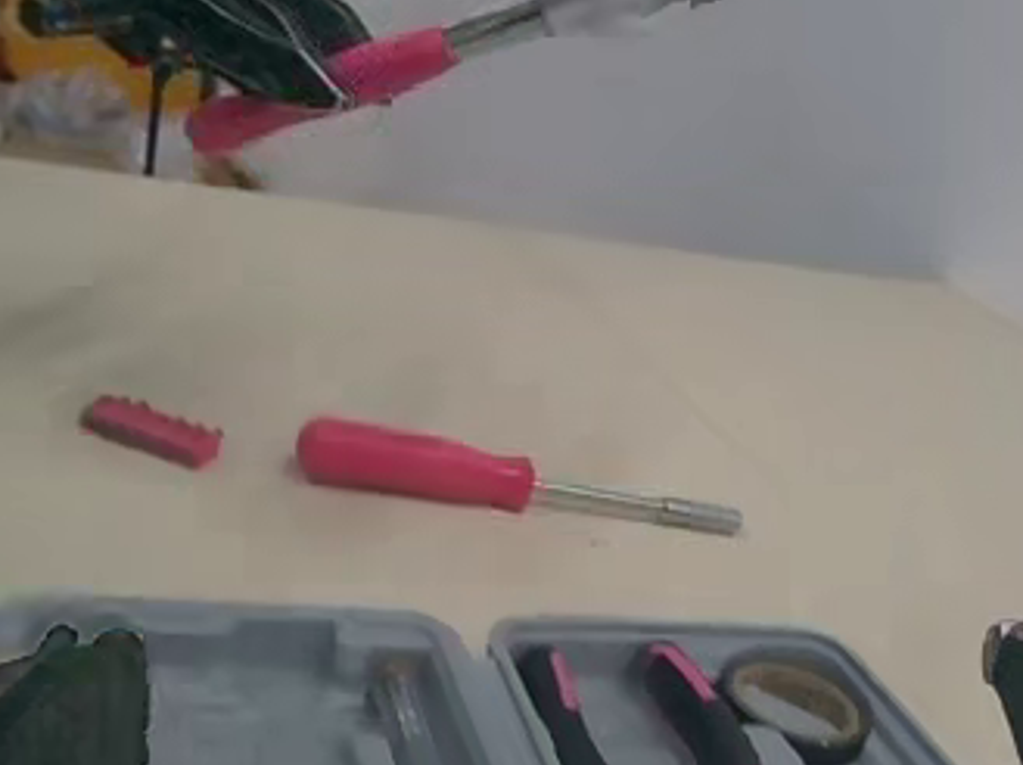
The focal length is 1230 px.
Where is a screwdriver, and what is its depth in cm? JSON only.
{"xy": [343, 455], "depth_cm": 42.7}
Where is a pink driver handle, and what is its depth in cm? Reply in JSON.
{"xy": [377, 69], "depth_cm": 37.3}
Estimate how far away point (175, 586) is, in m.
0.35
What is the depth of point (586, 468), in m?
0.50
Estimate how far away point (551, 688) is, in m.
0.32
